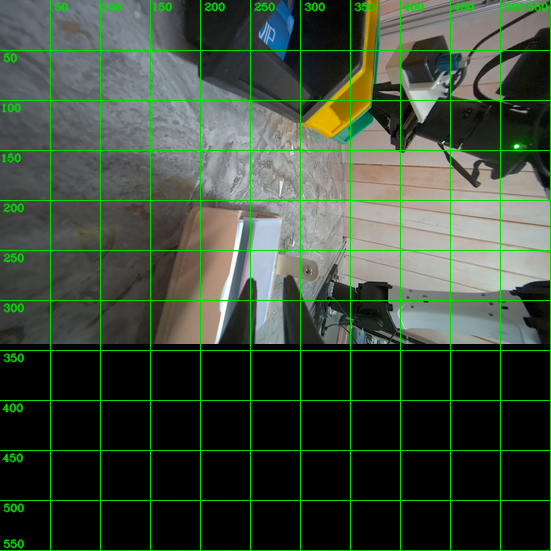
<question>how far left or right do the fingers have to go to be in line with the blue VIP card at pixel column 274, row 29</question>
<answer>It's 0.6 centimeters right.</answer>
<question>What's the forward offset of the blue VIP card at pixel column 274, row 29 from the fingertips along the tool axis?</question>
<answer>Something like 12.0 centimeters.</answer>
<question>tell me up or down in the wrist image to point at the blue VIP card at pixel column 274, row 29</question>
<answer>Up, as the camera sees it.</answer>
